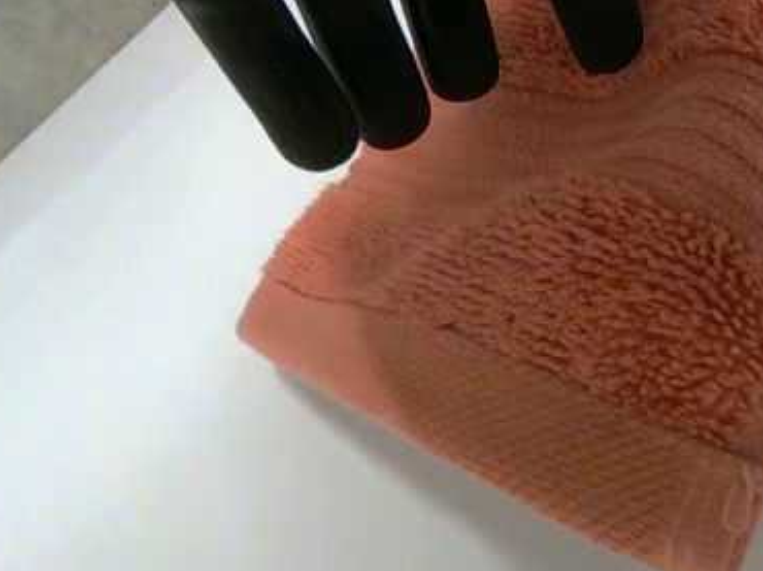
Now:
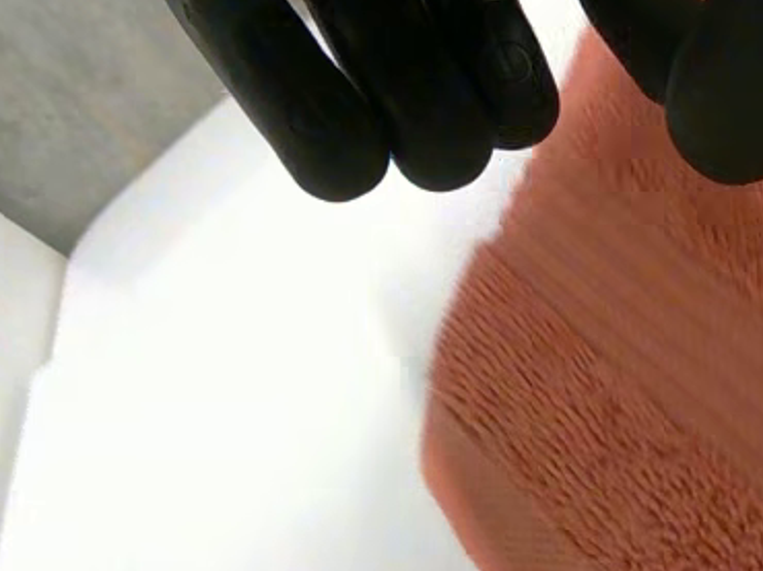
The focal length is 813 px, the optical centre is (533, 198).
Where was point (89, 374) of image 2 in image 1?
out of view
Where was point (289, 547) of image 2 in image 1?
[84, 535]
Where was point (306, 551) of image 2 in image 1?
[98, 538]
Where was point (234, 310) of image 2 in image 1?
[64, 299]
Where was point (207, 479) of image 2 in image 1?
[17, 472]
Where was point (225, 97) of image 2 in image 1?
[87, 82]
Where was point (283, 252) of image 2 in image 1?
[117, 238]
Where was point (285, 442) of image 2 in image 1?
[94, 429]
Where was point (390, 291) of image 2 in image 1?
[208, 272]
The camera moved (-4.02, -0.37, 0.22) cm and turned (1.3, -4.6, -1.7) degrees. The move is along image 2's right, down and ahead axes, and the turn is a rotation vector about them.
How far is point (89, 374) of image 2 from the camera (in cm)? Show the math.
In image 1: out of view, so can't triangulate
Depth ≈ 39.0 cm
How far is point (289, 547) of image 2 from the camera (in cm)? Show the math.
In image 1: (84, 535)
Lens distortion: small
Corrected for the turn = (84, 535) rotated by (-1.3, 4.6, 1.7) degrees = (152, 531)
Disparity in x = 152 - 289 = -137 px
Pixels from centre = 152 - 533 = -381 px
Depth = (focal length * move right - pixels from centre * move ahead) / disparity = (813 * (-4.02) - (-381) * 0.22) / (-137) = (-3268.26 - (-83.82)) / (-137) = -3184.44 / (-137) = 23.2 cm
